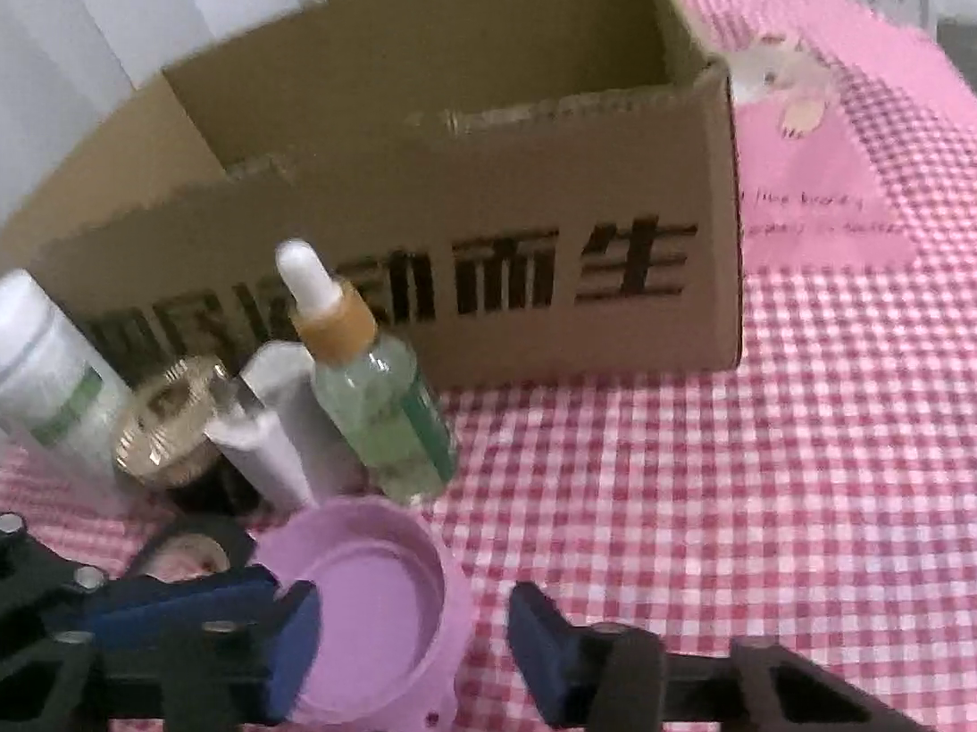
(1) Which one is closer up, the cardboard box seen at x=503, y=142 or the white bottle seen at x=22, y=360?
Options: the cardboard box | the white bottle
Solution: the cardboard box
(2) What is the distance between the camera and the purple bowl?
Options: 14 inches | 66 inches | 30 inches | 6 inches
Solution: 6 inches
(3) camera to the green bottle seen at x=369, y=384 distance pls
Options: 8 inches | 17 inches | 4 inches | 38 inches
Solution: 8 inches
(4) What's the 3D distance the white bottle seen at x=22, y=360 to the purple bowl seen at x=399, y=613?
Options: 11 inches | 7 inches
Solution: 7 inches
